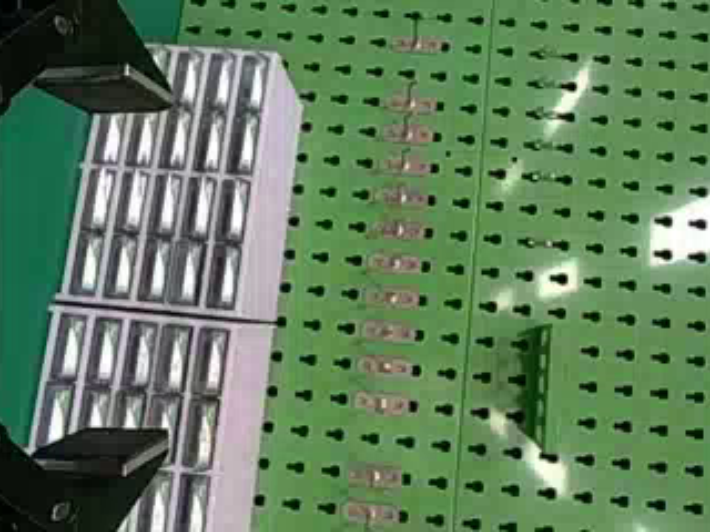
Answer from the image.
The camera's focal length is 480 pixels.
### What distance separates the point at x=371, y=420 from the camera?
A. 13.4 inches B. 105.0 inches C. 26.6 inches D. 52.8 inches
C

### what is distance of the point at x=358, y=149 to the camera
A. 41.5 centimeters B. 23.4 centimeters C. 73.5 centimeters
C

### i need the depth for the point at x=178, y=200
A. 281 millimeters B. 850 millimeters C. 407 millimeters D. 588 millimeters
D

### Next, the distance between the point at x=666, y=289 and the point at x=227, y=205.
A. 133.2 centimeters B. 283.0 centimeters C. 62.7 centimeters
C

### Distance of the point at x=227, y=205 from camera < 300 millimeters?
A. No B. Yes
A

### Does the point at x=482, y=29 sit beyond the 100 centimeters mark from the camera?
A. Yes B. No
B

